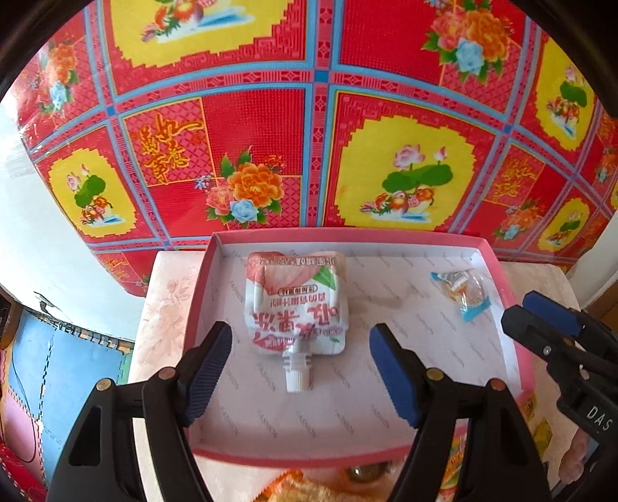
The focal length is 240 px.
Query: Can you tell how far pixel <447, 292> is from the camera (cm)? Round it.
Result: 19
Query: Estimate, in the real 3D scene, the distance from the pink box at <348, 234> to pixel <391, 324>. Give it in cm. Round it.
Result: 8
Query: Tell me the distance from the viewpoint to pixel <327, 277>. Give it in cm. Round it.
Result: 16
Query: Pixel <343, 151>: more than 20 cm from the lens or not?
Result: No
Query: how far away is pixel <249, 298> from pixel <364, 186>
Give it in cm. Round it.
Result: 12
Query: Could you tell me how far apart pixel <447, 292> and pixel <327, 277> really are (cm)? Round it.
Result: 13
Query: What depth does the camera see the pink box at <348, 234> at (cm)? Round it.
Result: 20
